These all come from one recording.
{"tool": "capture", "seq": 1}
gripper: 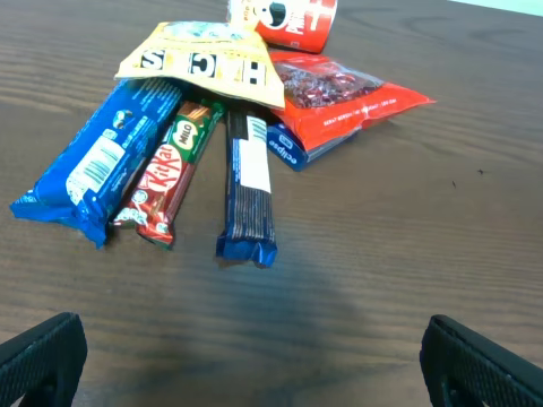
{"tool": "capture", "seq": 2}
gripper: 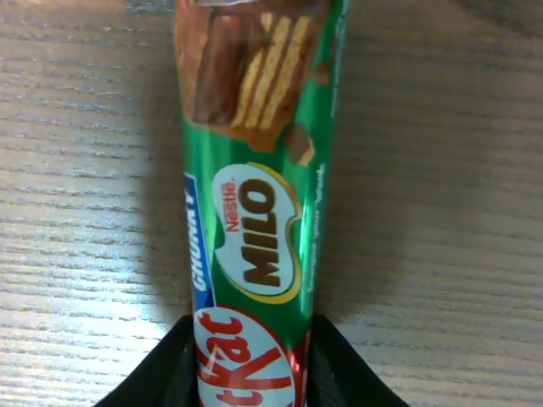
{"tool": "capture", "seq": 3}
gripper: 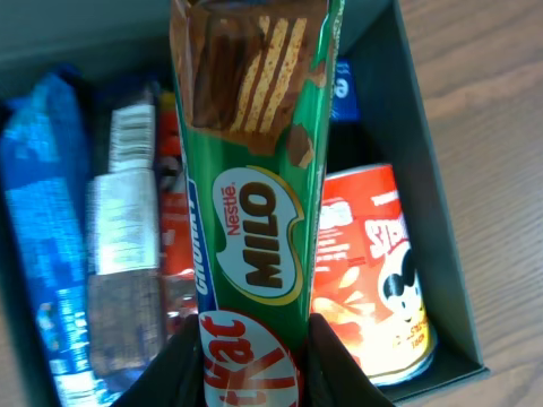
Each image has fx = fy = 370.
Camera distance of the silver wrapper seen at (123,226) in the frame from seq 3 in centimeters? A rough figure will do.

15 centimeters.

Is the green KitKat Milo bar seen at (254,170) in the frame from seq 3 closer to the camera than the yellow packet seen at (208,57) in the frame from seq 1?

Yes.

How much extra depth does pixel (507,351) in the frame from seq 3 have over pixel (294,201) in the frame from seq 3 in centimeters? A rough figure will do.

20 centimeters.

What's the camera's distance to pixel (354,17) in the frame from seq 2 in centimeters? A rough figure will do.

7 centimeters.

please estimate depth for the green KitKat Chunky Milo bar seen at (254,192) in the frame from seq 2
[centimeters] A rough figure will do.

6 centimeters.

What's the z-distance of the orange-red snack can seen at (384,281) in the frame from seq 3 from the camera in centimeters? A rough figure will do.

18 centimeters.

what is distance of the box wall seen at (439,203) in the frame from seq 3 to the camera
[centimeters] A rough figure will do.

17 centimeters.

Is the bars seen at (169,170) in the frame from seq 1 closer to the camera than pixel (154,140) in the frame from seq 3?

No.

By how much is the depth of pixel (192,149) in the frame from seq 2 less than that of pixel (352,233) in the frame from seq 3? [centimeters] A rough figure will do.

11 centimeters.

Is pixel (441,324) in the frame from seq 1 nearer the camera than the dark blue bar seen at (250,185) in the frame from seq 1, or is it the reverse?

Pixel (441,324) in the frame from seq 1.

